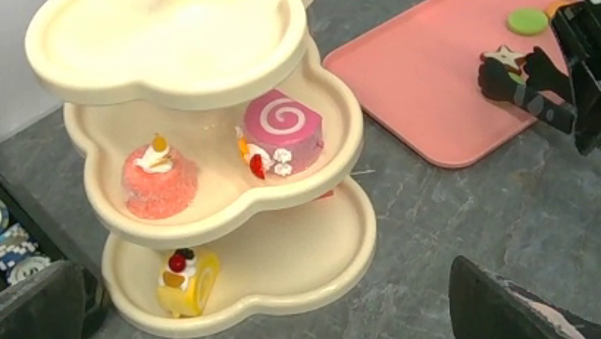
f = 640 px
What depth would a depth sensor at the camera report for the point at (x=90, y=253)? Reply in plain English.
=> Around 58.8 centimetres.
How far is the point at (x=58, y=187) from where the picture was taken? Reply in plain English.
=> 65.0 centimetres.
What's the z-distance of the point at (x=152, y=160) from the camera? Reply in plain English.
=> Approximately 44.7 centimetres.
Of the point at (x=30, y=135) and the point at (x=181, y=259), which has the smaller depth? Reply in plain English.
=> The point at (x=181, y=259), by the look of it.
I'm trying to tell which is farther from the camera, the point at (x=438, y=320) or the point at (x=303, y=12). Reply in plain English.
=> I think the point at (x=438, y=320).
